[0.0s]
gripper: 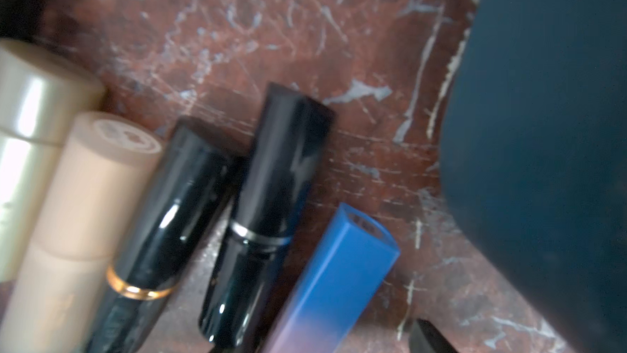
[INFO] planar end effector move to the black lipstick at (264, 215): Left: 19 millimetres and up: 54 millimetres
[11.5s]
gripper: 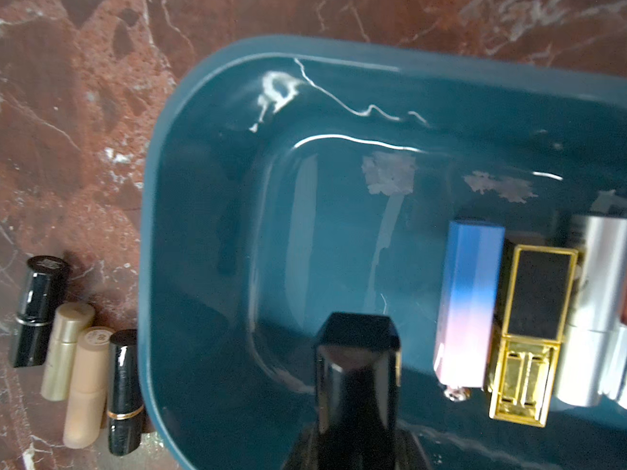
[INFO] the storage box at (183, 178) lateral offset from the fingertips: Left: 65 millimetres
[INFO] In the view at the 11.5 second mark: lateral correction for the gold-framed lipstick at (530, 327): Right: 73 millimetres
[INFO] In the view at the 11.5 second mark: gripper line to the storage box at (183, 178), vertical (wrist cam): Up: 58 millimetres
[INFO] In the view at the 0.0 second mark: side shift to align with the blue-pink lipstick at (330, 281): Left: 1 millimetre
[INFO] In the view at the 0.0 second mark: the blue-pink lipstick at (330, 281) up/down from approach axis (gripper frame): Up: 32 millimetres
